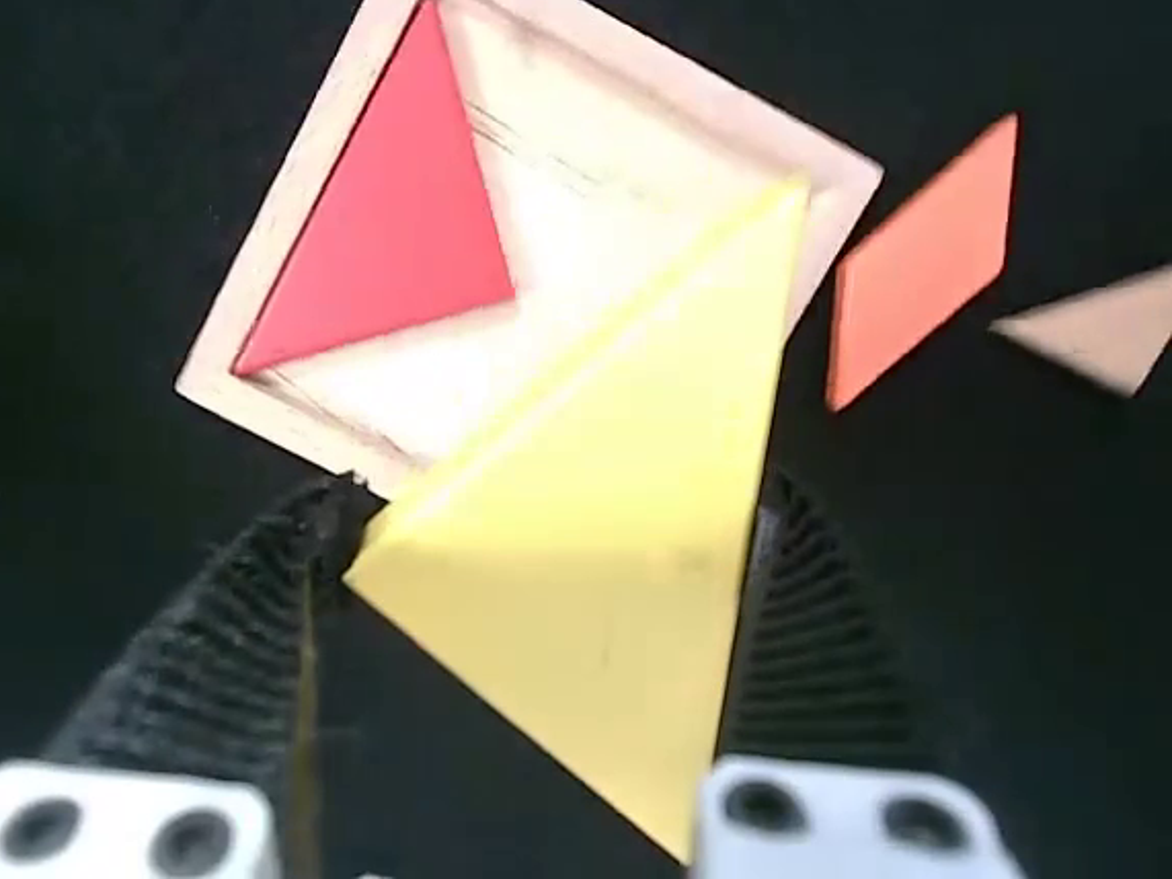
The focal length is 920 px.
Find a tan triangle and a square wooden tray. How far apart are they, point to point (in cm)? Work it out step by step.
Tan triangle: at (1099, 327), depth ≈ 21.7 cm
Square wooden tray: at (577, 202), depth ≈ 21.8 cm
Difference in the image plane ≈ 12.5 cm
Depth difference = 21.8 - 21.7 = 0.1 cm
Distance = √(difference in the image plane² + depth difference²) = √(12.5² + 0.1²) = 12.5 cm
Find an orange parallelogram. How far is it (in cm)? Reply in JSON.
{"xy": [920, 261], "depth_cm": 21.3}
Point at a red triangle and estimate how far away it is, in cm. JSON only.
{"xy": [384, 222], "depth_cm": 21.7}
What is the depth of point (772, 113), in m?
0.213
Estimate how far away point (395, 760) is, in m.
0.242
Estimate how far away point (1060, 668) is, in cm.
23.9
